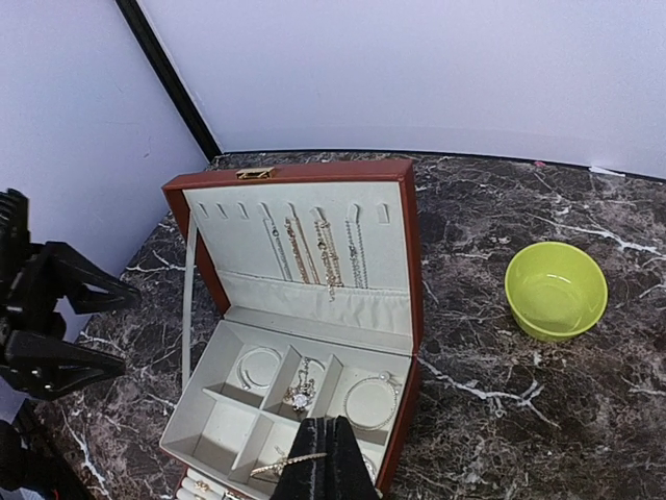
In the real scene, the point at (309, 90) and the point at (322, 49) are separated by 91 millimeters, point to point.
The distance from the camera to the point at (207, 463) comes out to 344 millimeters.
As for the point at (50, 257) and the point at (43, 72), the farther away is the point at (43, 72).
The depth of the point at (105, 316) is 572 millimeters.
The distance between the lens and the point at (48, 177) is 520 millimeters.
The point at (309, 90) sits 613 millimeters from the camera.
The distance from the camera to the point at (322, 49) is 535 millimeters.
